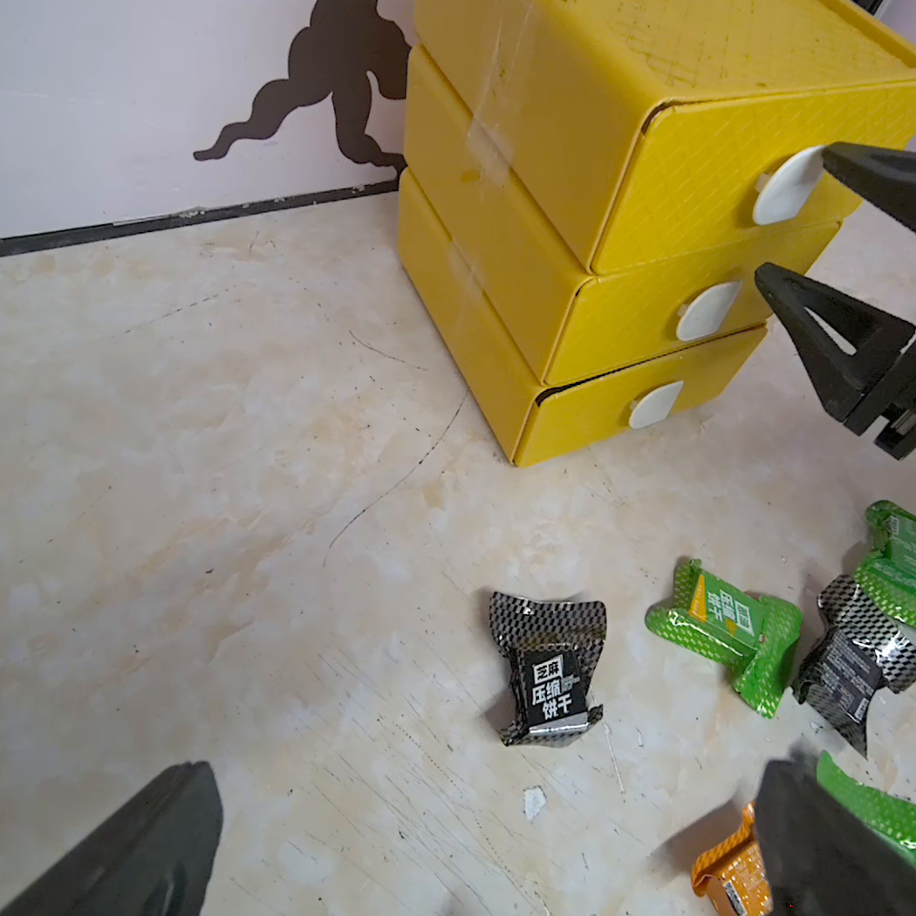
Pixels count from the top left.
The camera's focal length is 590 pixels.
> how far do I still have to push forward to be even with the green packet near (725, 625)
(in cm) Round it.
Estimated 20 cm.
> how far do I still have to push forward to be even with the top drawer near (644, 83)
(in cm) Round it.
Estimated 18 cm.
> how far do I still have to push forward to be even with the black packet near (550, 635)
(in cm) Round it.
Estimated 19 cm.
> Tell me the sideways offset of the green packet near (725, 625) relative to the end effector. (in cm) Round it.
Approximately 14 cm right.
> how do i move the hand so it points straight at the top drawer near (644, 83), left/right and up/down
(in cm) Round it.
The move is 6 cm right and 11 cm up.
